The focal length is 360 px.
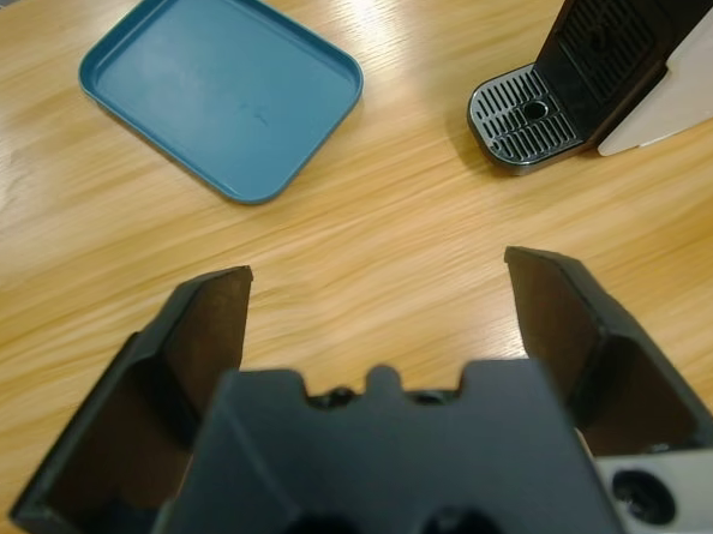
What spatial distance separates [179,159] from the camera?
31.9 centimetres

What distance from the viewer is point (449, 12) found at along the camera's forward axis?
13.97 inches

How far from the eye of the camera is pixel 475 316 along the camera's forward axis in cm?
27.7

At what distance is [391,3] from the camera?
361 millimetres

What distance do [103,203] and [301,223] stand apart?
0.17 meters

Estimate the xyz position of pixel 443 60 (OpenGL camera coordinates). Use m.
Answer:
(0.081, 0.190, -0.341)

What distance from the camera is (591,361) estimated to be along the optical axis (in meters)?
0.07

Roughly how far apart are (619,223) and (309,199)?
0.26 m

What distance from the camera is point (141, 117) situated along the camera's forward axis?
1.118 feet

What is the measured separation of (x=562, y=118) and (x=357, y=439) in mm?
328

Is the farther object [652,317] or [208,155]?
[208,155]

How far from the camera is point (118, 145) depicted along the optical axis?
13.22 inches

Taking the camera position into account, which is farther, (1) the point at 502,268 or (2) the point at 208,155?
(2) the point at 208,155

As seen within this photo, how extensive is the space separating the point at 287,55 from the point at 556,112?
24.3cm

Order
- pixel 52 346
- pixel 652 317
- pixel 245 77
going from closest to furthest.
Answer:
pixel 652 317, pixel 52 346, pixel 245 77

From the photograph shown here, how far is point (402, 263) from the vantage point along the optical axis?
0.29 meters

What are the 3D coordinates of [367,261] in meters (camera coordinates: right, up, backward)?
(0.010, 0.005, -0.294)

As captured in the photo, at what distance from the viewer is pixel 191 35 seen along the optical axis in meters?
0.36

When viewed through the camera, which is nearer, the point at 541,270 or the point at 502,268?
the point at 541,270

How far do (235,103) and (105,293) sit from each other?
19.8 centimetres

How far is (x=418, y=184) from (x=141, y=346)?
0.27 meters

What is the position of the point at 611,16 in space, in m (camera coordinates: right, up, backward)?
(0.158, 0.156, -0.221)

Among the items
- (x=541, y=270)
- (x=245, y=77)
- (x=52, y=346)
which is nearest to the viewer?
(x=541, y=270)
